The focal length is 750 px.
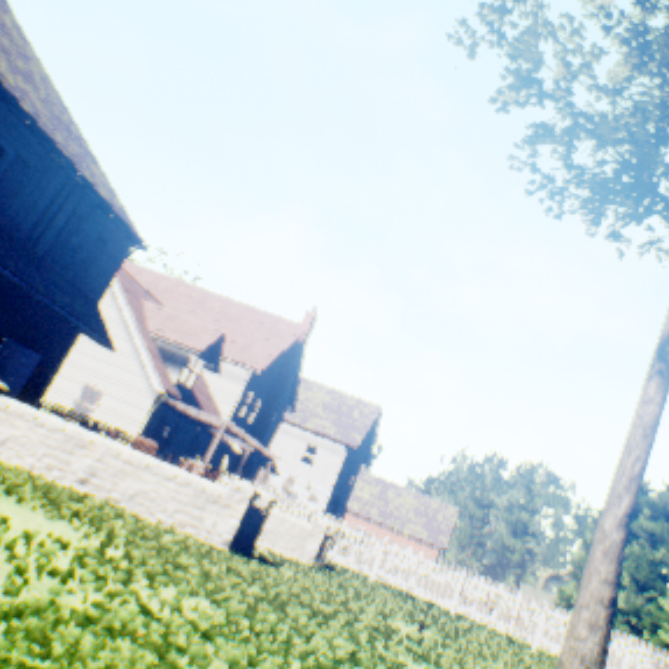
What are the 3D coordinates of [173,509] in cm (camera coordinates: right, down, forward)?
(-249, 264, 1331)

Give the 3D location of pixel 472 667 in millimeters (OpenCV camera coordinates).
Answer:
(1737, 3877, 9783)

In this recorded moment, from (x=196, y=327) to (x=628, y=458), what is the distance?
24.5 m

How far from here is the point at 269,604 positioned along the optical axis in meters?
9.14

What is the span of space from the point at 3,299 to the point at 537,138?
14.9 meters

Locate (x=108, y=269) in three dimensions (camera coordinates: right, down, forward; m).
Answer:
(-7.30, -2.42, 25.77)

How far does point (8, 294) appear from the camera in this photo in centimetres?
2177

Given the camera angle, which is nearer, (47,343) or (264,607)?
(264,607)

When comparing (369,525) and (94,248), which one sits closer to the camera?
(94,248)

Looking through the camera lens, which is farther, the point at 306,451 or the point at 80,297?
the point at 306,451

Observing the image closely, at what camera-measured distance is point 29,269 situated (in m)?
20.8

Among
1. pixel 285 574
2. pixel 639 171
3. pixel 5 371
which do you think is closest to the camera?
pixel 285 574

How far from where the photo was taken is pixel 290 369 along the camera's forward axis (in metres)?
48.0

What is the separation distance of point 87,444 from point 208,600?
20.0 feet

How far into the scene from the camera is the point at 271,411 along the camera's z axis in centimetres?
4757

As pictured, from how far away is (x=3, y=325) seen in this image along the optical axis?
22.1 m

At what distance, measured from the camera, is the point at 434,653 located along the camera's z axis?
10.2 m

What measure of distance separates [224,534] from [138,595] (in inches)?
224

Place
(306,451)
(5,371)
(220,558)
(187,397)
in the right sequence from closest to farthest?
(220,558) < (5,371) < (187,397) < (306,451)

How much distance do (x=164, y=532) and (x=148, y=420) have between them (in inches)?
850

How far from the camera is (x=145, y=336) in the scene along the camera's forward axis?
3396 cm

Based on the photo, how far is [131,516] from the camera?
509 inches

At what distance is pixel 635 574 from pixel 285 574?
45.7 metres
